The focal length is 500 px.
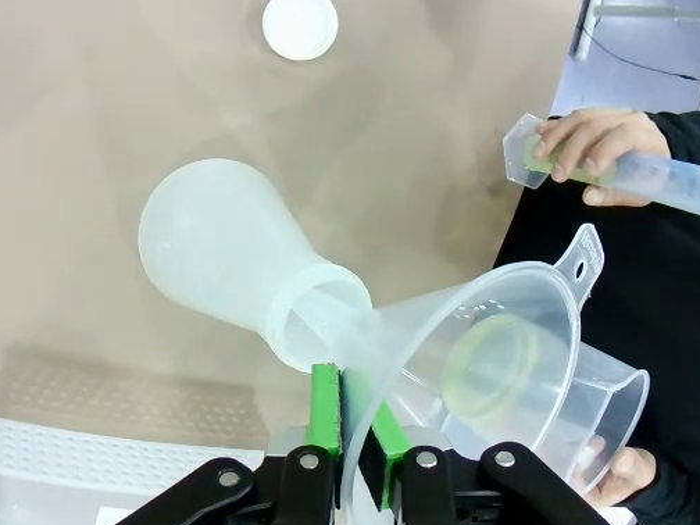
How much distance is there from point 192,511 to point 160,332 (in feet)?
0.910

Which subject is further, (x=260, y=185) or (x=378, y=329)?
(x=260, y=185)

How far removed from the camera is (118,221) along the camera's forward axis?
30.4 cm

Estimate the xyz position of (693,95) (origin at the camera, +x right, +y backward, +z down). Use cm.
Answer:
(213.8, -249.5, -104.2)

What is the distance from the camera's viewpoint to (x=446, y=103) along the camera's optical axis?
0.420 meters

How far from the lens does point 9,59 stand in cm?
23.7

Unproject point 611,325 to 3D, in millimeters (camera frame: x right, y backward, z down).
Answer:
(273, -474, 64)

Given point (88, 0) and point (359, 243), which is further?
point (359, 243)

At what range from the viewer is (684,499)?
15.66 inches

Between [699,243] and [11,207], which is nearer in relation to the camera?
[11,207]

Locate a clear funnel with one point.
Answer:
(464,347)

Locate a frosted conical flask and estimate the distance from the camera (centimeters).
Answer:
(229, 257), 24.6 centimeters

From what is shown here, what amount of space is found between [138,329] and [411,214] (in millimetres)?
243

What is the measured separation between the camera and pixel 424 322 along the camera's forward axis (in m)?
0.124

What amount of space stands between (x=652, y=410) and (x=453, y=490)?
1.508 feet

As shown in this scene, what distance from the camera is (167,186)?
1.012 ft

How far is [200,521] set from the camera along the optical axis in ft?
0.277

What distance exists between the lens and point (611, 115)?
35.4 cm

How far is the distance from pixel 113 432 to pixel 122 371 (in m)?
0.054
